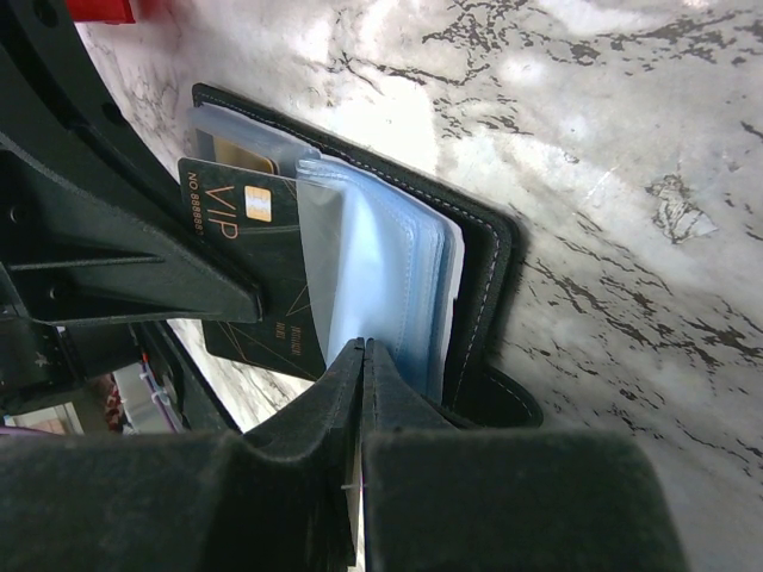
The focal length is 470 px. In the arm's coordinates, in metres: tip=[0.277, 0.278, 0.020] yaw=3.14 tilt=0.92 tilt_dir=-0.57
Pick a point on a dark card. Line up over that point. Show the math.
Dark card: pixel (242, 211)
Spot straight below the gripper: (390, 339)
Offset right in the image ≈ -0.040 m
Offset up in the image ≈ 0.041 m
Image right, in the arm's axes = (cos(yaw), sin(yaw)) = (cos(3.14), sin(3.14)) = (-1.000, 0.002)
Image up, in the arm's axes = (-sin(yaw), cos(yaw)) = (-0.002, -1.000)
Move = offset right · image right + offset up · image up = -0.040 · (-1.000, 0.002) + 0.041 · (-0.002, -1.000) = (0.040, -0.041) m
Goal = tip + move = (0.277, 0.278) + (0.040, -0.041) = (0.317, 0.237) m
Length of the move = √(0.040² + (-0.041)²) = 0.057 m
Lined up before the move (within 0.02 m)? 0.057 ≥ 0.02, so no
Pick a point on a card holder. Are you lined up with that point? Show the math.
Card holder: pixel (478, 392)
Spot straight below the gripper: (390, 339)
Offset right in the image ≈ 0.041 m
Offset up in the image ≈ 0.005 m (as if seen from straight overhead; perspective puts the point's pixel below the landing spot)
Image right, in the arm's axes = (cos(yaw), sin(yaw)) = (cos(3.14), sin(3.14)) = (-1.000, 0.002)
Image up, in the arm's axes = (-sin(yaw), cos(yaw)) = (-0.002, -1.000)
Move = offset right · image right + offset up · image up = 0.041 · (-1.000, 0.002) + 0.005 · (-0.002, -1.000) = (-0.041, -0.005) m
Goal = tip + move = (0.277, 0.278) + (-0.041, -0.005) = (0.236, 0.273) m
Length of the move = √((-0.041)² + (-0.005)²) = 0.041 m
Lined up (within 0.02 m)? 0.041 ≥ 0.02, so no
